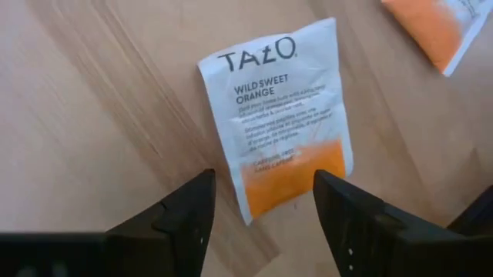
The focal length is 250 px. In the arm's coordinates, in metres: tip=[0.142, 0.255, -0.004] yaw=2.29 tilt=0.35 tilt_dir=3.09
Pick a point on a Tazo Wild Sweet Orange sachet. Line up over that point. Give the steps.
Tazo Wild Sweet Orange sachet: at (279, 115)
Going straight down, the gripper lands at: (267, 179)
Error right in the image ≈ 0.006 m
Error up in the image ≈ 0.028 m
Image right, in the arm's axes = (cos(yaw), sin(yaw)) = (cos(2.29), sin(2.29)) = (-0.659, 0.752)
Image up, in the arm's axes = (-sin(yaw), cos(yaw)) = (-0.752, -0.659)
Move = error right × image right + error up × image up = 0.006 × (-0.659, 0.752) + 0.028 × (-0.752, -0.659) = (-0.025, -0.014) m
Target = tip + move = (0.142, 0.255) + (-0.025, -0.014) = (0.117, 0.241) m
Length of the move = √((-0.025)² + (-0.014)²) = 0.029 m
Already lined up (within 0.02 m)? 0.029 ≥ 0.02, so no
